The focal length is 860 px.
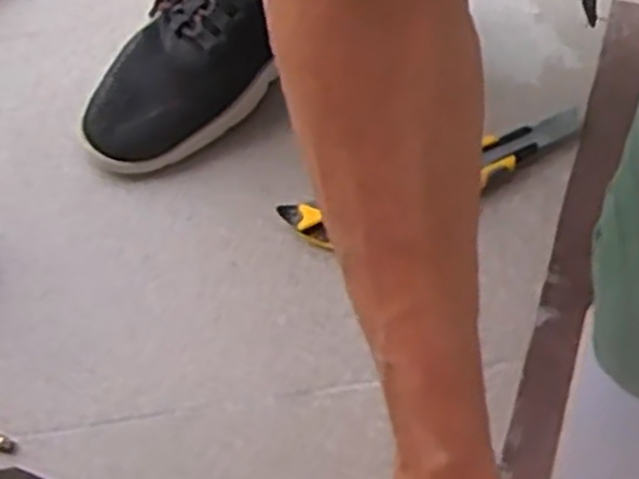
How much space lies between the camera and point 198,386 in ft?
1.709

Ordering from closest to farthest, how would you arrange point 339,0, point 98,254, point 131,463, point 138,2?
1. point 339,0
2. point 131,463
3. point 98,254
4. point 138,2

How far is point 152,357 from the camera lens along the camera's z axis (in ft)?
1.741

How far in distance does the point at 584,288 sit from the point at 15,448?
34.5 cm

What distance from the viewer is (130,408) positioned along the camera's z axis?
515 mm

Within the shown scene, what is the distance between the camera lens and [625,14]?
60.1 cm

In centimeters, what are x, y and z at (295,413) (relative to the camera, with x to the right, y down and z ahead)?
(-1.4, 10.0, 50.7)

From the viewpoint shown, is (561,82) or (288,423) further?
(561,82)

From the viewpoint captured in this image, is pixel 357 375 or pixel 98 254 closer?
pixel 357 375

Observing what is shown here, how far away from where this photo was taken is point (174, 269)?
549 mm

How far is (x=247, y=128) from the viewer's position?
0.576 meters

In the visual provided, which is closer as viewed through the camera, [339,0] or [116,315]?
[339,0]

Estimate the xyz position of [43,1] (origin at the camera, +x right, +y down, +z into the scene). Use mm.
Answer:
(-211, -182, 642)

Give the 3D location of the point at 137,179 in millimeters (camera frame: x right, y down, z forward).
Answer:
(-122, -41, 573)

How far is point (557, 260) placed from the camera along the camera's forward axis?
1.734ft

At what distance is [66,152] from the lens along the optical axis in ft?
1.915

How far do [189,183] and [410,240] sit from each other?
0.929 feet

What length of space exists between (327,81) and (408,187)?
0.161ft

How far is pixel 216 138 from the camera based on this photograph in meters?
0.575

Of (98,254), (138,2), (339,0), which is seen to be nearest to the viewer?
(339,0)

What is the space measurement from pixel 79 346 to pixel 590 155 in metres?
0.346

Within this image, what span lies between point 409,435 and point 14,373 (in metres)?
0.280

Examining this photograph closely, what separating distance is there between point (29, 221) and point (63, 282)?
0.163 ft
